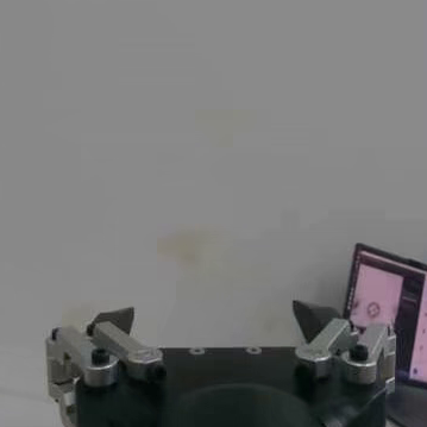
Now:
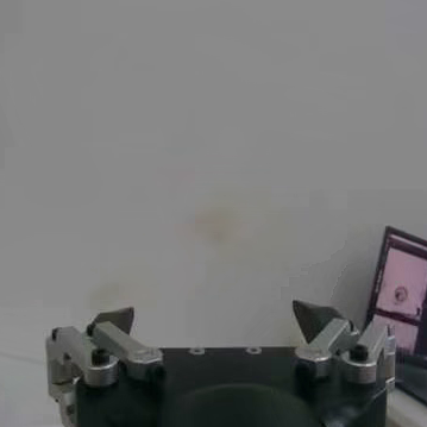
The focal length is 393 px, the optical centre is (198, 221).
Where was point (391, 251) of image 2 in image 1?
[362, 267]
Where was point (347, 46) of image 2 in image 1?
[312, 68]
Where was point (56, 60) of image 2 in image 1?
[22, 89]
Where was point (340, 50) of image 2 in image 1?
[306, 71]
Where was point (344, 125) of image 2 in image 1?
[312, 144]
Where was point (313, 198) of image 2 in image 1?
[284, 216]
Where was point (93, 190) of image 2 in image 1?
[62, 217]
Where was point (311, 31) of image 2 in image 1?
[275, 54]
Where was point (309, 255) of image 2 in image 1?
[282, 273]
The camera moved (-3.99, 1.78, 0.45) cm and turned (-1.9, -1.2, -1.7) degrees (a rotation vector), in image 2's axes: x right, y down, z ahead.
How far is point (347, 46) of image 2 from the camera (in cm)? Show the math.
Same point in image 1: (312, 68)
Lens distortion: small
Corrected for the turn = (312, 68) rotated by (1.9, 1.2, 1.7) degrees = (327, 55)
Disparity in x = 327 - 347 = -20 px
Pixels from centre = 327 - 198 = 129 px
Depth = (focal length × move right - pixels from centre × move ahead) / disparity = (393 × (-3.99) - 129 × 0.45) / (-20) = (-1568.07 - 58.05) / (-20) = -1626.12 / (-20) = 81.3 cm
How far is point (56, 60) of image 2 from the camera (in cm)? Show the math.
Same point in image 1: (22, 89)
Lens distortion: small
Corrected for the turn = (22, 89) rotated by (1.9, 1.2, 1.7) degrees = (34, 71)
Disparity in x = 34 - 56 = -22 px
Pixels from centre = 34 - 198 = -164 px
Depth = (focal length × move right - pixels from centre × move ahead) / disparity = (393 × (-3.99) - (-164) × 0.45) / (-22) = (-1568.07 - (-73.8)) / (-22) = -1494.27 / (-22) = 67.9 cm
